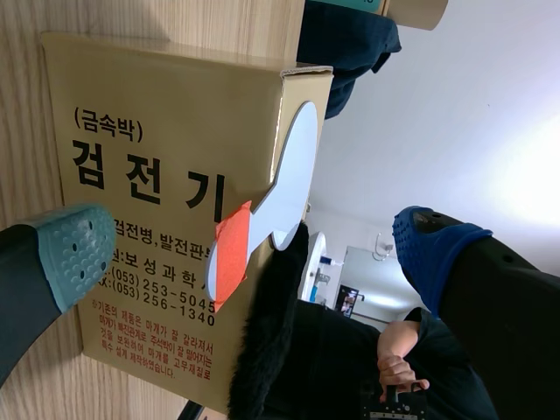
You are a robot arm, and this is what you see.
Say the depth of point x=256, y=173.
12.7 cm

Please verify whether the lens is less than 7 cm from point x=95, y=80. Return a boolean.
False

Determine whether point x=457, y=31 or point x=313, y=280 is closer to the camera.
Point x=457, y=31

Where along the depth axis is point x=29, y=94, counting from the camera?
13.8 cm

